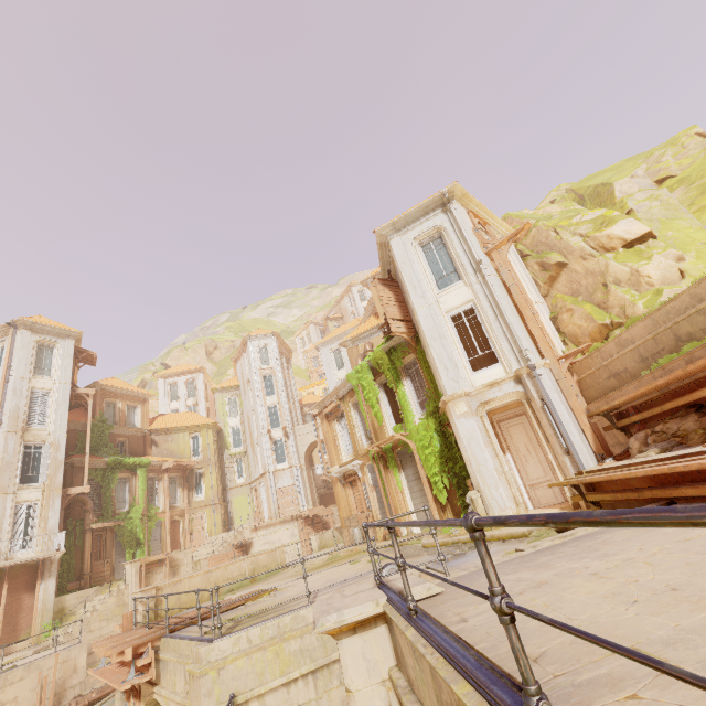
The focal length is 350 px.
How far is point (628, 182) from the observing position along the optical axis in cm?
1864

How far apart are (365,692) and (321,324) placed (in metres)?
70.0

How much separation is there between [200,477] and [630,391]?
37.7 meters

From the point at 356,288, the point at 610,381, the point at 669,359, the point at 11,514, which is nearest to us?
the point at 669,359

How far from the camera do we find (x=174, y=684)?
334 inches

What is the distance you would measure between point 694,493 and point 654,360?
628 centimetres

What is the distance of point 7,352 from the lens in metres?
24.9

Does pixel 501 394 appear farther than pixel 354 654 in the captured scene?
Yes

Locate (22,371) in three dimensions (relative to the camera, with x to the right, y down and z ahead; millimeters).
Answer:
(-23121, 1274, 24703)

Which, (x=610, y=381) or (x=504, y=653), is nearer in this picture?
(x=504, y=653)

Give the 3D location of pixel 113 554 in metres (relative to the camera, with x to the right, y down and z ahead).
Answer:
(-18.53, 15.55, 27.27)

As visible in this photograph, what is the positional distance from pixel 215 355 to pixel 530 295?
62373mm

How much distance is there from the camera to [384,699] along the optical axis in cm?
412

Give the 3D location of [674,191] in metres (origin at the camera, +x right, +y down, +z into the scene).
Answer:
(15.96, -8.02, 17.52)

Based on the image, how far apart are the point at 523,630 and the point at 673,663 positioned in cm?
112

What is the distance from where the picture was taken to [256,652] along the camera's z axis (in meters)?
7.59

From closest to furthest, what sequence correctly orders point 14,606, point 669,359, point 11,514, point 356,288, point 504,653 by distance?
point 504,653 → point 669,359 → point 14,606 → point 11,514 → point 356,288

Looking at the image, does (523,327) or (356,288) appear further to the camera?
(356,288)

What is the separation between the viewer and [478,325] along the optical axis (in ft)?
58.5

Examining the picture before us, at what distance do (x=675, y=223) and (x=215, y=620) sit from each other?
22698 mm

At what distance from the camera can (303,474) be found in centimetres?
3769

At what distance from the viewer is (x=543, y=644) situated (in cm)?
256

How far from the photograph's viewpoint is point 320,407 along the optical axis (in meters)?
24.8
